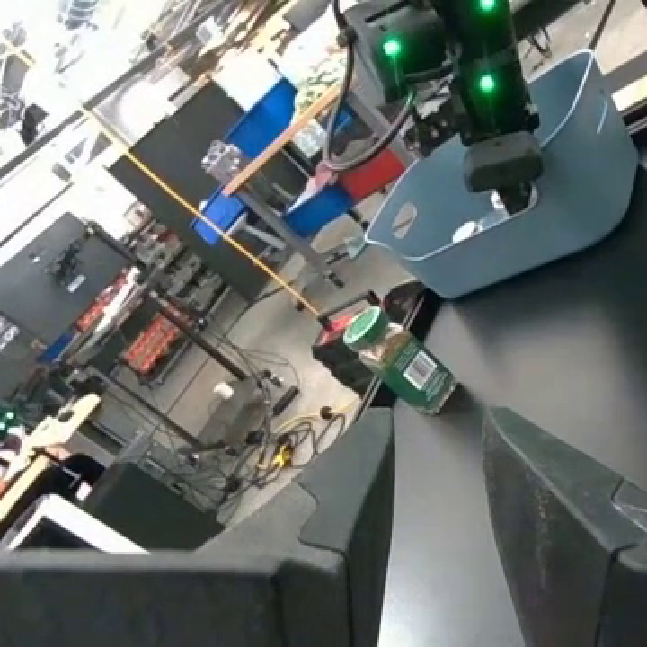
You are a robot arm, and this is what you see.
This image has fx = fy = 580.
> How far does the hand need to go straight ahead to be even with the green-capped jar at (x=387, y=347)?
The fingertips would draw even with the green-capped jar at (x=387, y=347) after a forward move of 38 centimetres.
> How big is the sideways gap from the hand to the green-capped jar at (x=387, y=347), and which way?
The left-right offset of the green-capped jar at (x=387, y=347) with respect to the end effector is 1 centimetre left.
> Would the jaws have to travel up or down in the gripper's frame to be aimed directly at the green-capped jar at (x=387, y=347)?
For pointing at the green-capped jar at (x=387, y=347), the required vertical shift in the gripper frame is down.
